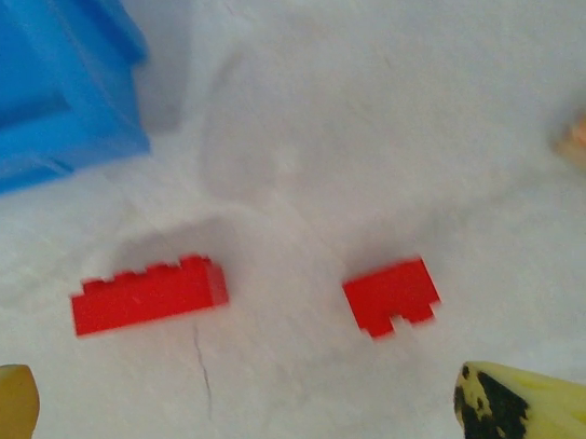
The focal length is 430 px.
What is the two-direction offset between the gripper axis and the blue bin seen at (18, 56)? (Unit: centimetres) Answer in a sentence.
The in-plane displacement from the gripper axis to the blue bin seen at (18, 56) amounts to 12.8 centimetres left and 5.3 centimetres up.

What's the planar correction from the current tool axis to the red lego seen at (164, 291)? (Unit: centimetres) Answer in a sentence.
The alignment correction needed for the red lego seen at (164, 291) in the gripper's own frame is 3.3 centimetres left and 3.1 centimetres down.

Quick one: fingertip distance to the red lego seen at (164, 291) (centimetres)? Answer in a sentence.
Measured from the fingertips, the red lego seen at (164, 291) is 9.1 centimetres away.

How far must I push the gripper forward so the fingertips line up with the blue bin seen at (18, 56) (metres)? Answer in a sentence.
The gripper's remaining advance to be level with the blue bin seen at (18, 56) is 0.192 metres.

